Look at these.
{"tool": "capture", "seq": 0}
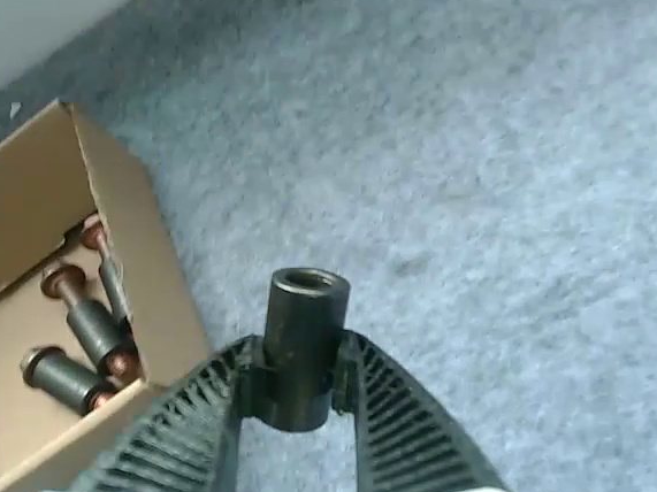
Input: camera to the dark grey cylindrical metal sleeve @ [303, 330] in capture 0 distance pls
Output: 11.1 cm
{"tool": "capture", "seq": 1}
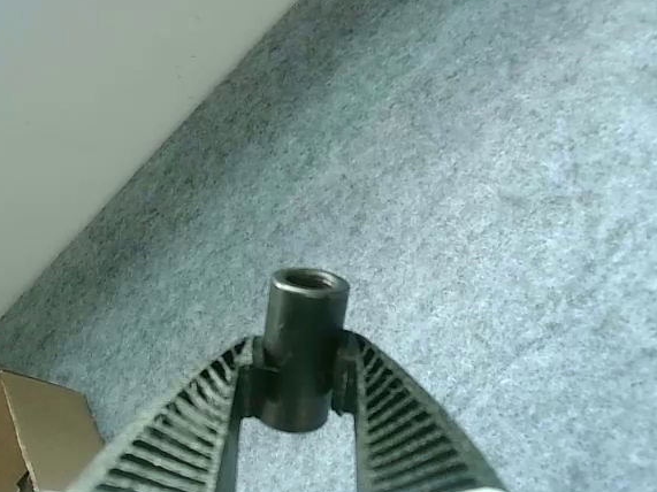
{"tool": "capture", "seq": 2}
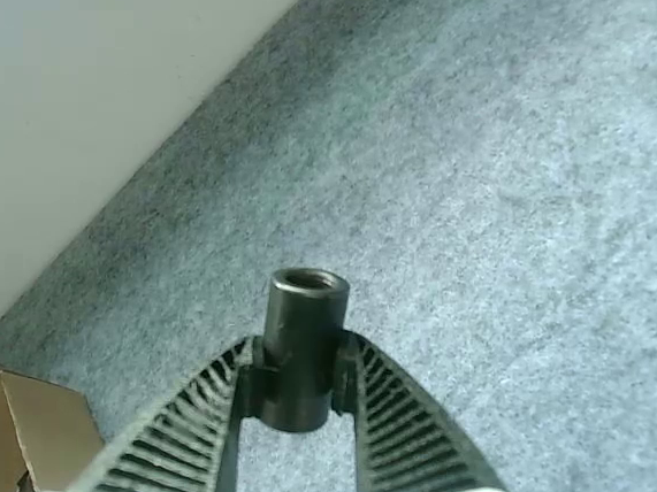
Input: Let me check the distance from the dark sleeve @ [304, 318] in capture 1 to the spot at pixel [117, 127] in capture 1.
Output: 32.1 cm
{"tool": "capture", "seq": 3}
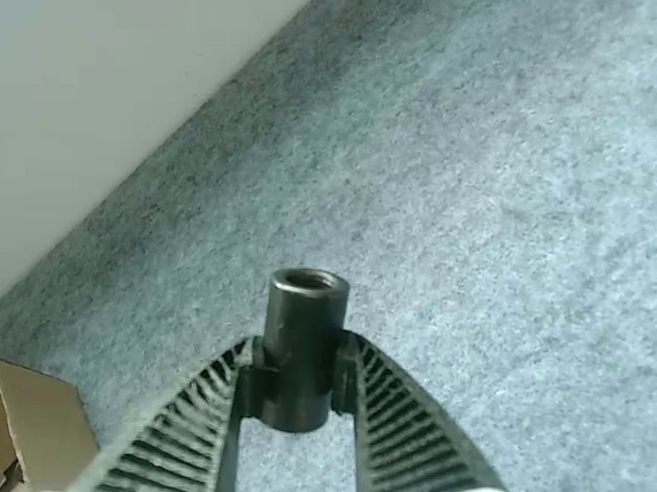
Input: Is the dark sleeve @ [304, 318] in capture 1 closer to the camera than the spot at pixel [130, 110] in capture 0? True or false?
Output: true
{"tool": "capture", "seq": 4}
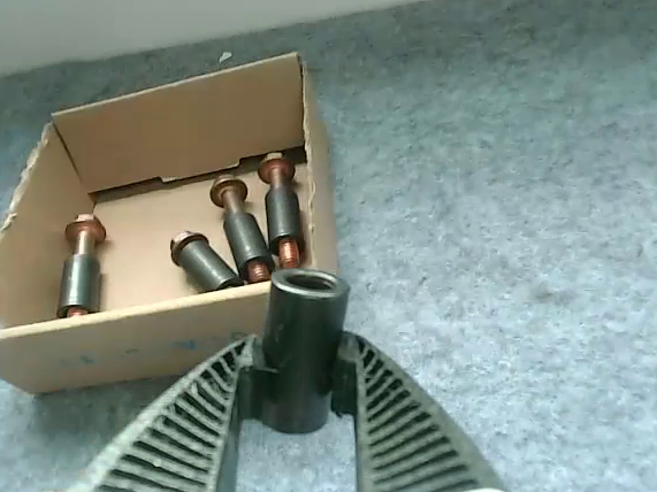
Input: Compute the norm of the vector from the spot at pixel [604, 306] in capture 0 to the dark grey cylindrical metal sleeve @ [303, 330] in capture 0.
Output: 11.2 cm
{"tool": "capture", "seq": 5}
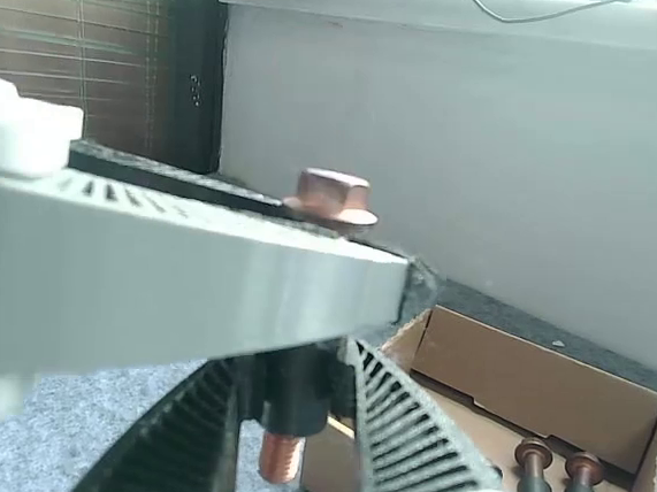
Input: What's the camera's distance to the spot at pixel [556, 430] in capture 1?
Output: 16.9 cm
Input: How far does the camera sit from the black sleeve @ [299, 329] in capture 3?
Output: 11.1 cm
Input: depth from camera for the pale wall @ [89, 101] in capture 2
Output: 36.2 cm
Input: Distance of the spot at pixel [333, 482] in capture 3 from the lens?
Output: 20.1 cm
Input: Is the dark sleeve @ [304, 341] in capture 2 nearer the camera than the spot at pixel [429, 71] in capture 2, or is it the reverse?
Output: the dark sleeve @ [304, 341] in capture 2
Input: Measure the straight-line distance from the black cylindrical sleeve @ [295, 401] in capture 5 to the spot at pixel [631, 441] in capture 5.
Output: 28.0 cm
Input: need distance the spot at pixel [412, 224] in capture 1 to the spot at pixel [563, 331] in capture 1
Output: 8.1 cm
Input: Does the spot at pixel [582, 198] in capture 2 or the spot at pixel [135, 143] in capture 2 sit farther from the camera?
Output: the spot at pixel [135, 143] in capture 2
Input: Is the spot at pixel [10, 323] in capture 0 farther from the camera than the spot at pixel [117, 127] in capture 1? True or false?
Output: false
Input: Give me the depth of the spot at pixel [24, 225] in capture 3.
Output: 38.7 cm
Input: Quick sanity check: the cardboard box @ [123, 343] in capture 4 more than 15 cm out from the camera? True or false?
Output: true
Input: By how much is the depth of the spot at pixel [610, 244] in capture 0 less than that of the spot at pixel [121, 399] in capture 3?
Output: 10.6 cm
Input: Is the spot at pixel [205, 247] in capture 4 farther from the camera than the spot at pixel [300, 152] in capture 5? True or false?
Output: false
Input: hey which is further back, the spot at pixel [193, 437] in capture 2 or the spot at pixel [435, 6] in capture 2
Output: the spot at pixel [435, 6] in capture 2
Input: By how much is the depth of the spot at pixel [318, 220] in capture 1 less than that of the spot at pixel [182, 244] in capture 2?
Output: 5.4 cm
